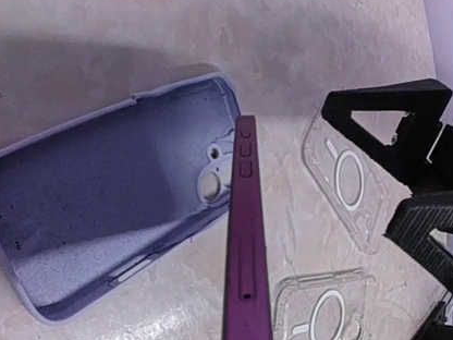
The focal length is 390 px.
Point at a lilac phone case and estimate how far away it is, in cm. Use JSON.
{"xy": [101, 206], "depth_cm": 16.9}
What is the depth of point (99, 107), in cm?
16.8
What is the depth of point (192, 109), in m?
0.208
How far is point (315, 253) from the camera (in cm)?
29.9
